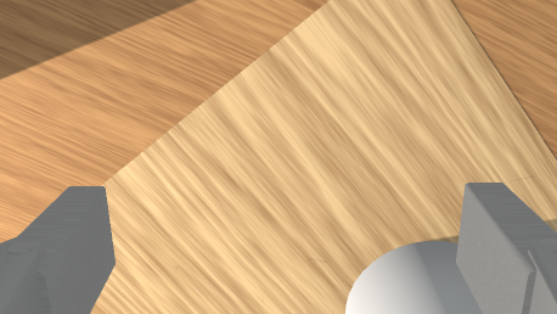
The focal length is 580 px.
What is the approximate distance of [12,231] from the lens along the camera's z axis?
25.3cm

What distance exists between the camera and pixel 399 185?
0.805 feet

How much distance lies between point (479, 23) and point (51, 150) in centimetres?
17.6

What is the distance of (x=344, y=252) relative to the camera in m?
0.257

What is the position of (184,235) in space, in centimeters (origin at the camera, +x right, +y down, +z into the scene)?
(-4.1, 3.4, 25.4)

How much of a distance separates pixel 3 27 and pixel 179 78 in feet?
0.226

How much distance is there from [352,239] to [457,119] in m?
0.067

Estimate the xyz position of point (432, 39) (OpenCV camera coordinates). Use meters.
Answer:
(0.058, -0.044, 0.224)

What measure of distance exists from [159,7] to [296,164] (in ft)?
0.267

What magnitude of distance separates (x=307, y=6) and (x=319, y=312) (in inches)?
5.38

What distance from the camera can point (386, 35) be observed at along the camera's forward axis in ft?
0.732

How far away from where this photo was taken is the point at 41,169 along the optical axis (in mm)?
243

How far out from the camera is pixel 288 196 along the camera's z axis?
247mm

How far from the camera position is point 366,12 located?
0.722 feet

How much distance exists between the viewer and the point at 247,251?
25.7cm

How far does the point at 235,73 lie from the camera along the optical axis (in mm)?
229

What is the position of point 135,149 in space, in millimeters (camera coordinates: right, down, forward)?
(-59, -3, 240)
